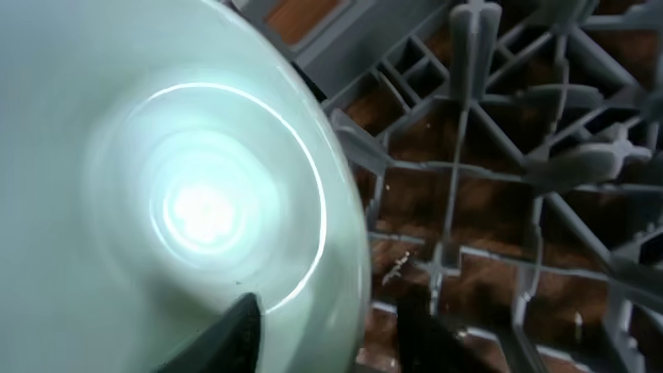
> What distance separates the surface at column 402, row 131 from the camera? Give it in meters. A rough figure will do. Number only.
0.18
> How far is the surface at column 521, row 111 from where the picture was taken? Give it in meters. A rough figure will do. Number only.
0.16
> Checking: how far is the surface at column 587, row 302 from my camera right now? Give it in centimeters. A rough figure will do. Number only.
15
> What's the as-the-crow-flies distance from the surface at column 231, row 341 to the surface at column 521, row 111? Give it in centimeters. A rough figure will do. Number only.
16
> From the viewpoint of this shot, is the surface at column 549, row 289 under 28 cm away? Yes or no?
yes
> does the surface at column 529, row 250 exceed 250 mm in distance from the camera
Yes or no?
no
